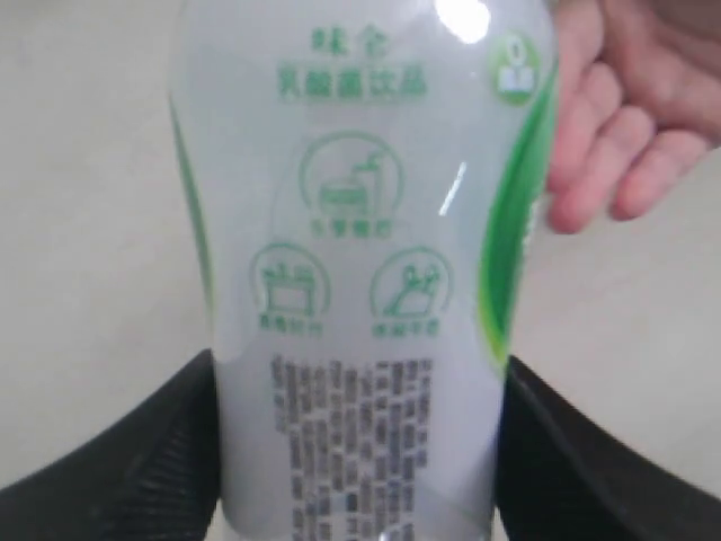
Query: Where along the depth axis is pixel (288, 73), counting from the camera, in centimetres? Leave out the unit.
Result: 6.5
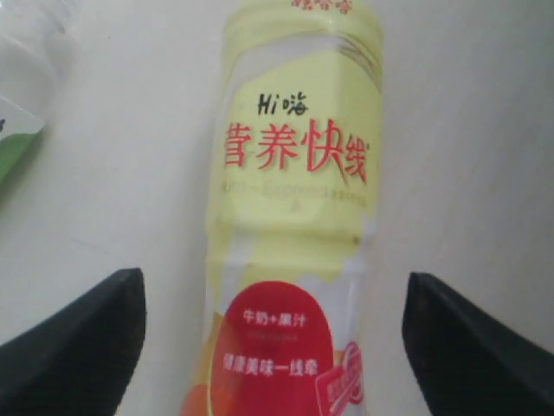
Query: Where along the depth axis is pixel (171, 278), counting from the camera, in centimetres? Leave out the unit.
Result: 18.6
